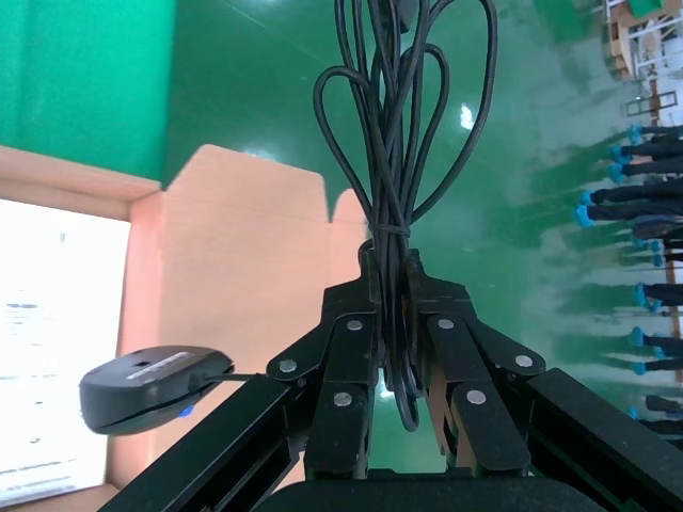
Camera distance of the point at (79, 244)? 368 millimeters
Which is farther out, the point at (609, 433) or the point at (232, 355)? The point at (232, 355)
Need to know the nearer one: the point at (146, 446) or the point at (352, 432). The point at (352, 432)
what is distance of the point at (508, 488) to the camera 65 millimeters
